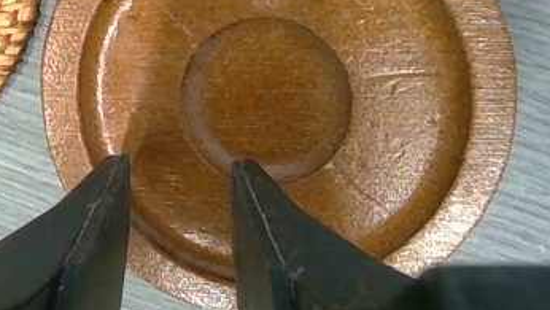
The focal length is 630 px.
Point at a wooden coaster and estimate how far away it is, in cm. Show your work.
Location: (278, 80)
Edges: (46, 127), (504, 29)
Size in the image = √((504 - 46)² + (127 - 29)²) = 468 px
Physical size ≈ 10.7 cm
Distance = focal length · physical size / size in the image = 630 · 10.7 / 468 = 14.4 cm
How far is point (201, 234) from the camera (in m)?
0.156
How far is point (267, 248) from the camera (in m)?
0.088
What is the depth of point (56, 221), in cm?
9.9
